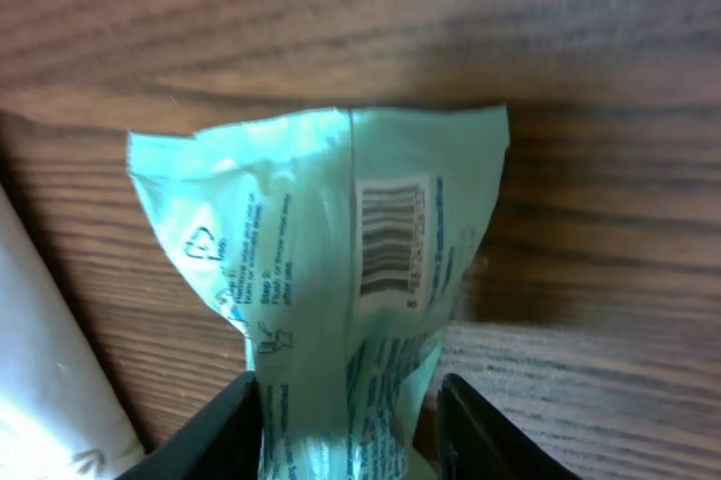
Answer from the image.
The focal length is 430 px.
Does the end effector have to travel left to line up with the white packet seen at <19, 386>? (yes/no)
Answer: Yes.
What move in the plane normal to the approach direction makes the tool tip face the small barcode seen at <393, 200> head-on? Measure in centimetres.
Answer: It needs 0.9 cm right and 4.3 cm up.
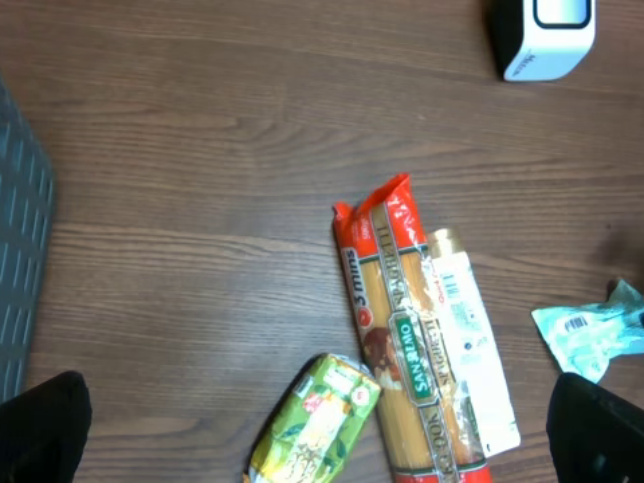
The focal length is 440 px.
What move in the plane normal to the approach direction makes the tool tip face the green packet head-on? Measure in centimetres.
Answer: It needs 0.6 cm left and 23.2 cm down.
